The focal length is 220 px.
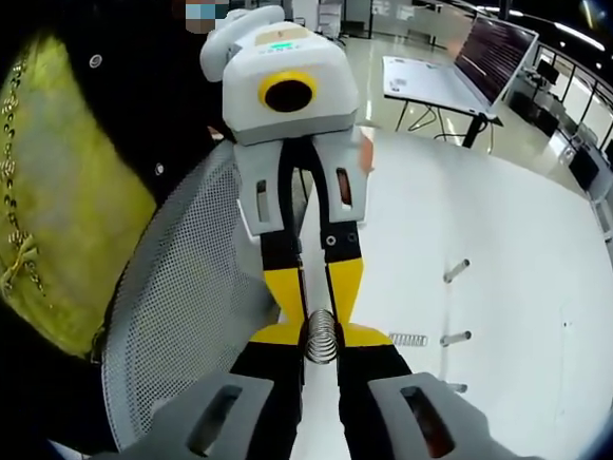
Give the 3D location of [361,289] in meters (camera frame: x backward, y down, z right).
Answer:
(-0.293, 0.082, 0.075)

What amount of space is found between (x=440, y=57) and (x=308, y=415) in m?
5.69

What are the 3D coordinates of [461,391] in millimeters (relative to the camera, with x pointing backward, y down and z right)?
(-153, 184, 170)

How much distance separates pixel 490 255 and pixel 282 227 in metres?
0.38

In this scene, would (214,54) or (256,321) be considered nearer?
(214,54)

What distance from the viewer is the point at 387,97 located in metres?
0.37

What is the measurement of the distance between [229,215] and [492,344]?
423 millimetres

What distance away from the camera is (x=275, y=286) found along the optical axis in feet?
0.42

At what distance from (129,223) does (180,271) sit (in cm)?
8.4

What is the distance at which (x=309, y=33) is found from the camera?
0.08m

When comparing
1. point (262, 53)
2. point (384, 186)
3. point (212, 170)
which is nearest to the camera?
point (262, 53)

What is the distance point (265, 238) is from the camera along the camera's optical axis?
0.13 meters

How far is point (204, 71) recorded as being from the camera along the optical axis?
9.1 cm

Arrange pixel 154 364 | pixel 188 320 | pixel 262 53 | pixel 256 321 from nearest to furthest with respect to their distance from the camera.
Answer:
pixel 262 53
pixel 154 364
pixel 188 320
pixel 256 321

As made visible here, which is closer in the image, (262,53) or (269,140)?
(262,53)

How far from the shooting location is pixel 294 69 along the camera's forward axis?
0.08 m

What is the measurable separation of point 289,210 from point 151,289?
15.9cm

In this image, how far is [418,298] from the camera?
277 millimetres

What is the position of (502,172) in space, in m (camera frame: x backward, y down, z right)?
(-0.412, -0.153, 0.525)

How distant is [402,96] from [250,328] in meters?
0.49

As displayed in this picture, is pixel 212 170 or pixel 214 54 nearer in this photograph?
pixel 214 54

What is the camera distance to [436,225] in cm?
34.0

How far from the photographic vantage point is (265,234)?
13.1cm
